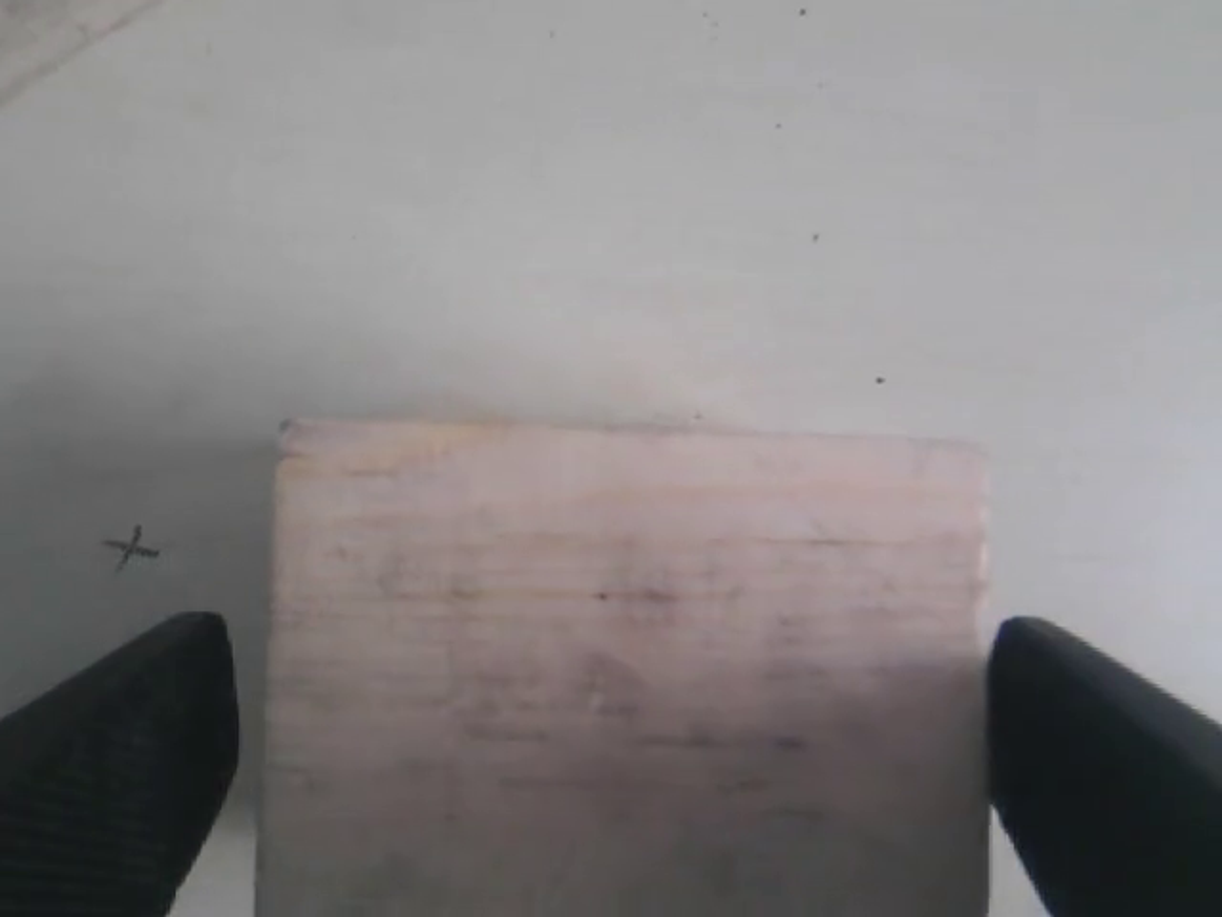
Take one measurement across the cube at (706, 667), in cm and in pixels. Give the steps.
True span ≈ 7.9 cm
Edge pixels: (268, 667), (982, 667)
Span in the image = 982 − 268 = 714 px
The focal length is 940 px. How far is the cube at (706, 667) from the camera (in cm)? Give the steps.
Distance = focal length × true span ÷ span in the image = 940 × 7.9 ÷ 714 = 10.4 cm
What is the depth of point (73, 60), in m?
0.179
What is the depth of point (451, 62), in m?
0.185
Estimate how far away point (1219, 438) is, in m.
0.197
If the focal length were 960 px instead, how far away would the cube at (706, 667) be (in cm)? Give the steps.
Distance = focal length × true span ÷ span in the image = 960 × 7.9 ÷ 714 = 10.6 cm
